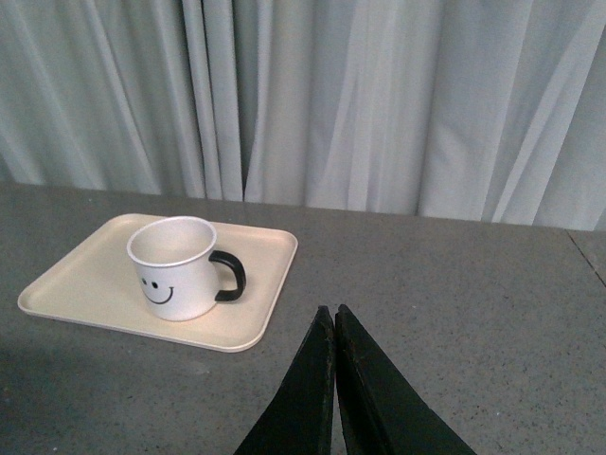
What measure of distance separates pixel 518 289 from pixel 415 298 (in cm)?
13.5

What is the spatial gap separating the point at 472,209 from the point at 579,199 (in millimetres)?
146

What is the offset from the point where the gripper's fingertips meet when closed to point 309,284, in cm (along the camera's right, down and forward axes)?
(-0.1, 4.4, 37.8)

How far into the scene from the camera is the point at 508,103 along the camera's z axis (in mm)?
486

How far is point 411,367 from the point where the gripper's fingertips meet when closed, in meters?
0.307

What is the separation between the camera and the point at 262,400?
0.340 meters

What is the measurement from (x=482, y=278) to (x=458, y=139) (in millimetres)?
195

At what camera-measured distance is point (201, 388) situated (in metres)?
0.351

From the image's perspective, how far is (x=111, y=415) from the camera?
1.077ft

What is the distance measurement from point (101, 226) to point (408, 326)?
0.478 m

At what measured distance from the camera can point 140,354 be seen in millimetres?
384

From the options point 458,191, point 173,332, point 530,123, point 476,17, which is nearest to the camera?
point 173,332

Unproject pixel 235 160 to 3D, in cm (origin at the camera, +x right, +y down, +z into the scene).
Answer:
(-11.4, -12.0, 63.3)

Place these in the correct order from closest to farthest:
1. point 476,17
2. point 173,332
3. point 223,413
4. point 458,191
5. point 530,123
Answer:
point 223,413 → point 173,332 → point 476,17 → point 530,123 → point 458,191

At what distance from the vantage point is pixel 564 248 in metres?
0.544

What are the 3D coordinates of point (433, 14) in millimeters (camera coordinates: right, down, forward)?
(165, -276, 474)

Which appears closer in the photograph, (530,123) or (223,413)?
(223,413)

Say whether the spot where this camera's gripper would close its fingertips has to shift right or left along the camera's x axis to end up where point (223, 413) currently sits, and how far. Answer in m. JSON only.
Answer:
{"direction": "left", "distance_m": 0.077}

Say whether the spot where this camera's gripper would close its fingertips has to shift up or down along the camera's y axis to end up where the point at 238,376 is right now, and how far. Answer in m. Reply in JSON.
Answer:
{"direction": "down", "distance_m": 0.117}

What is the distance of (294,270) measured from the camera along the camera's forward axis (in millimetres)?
505

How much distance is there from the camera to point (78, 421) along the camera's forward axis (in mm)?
324

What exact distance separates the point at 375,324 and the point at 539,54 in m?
0.376

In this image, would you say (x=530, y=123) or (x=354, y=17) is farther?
(x=530, y=123)

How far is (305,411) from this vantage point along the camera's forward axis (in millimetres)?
63

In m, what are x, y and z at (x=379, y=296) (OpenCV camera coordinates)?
(0.093, 0.078, 0.460)

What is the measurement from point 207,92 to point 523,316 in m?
0.525

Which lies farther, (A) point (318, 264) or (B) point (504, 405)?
(A) point (318, 264)
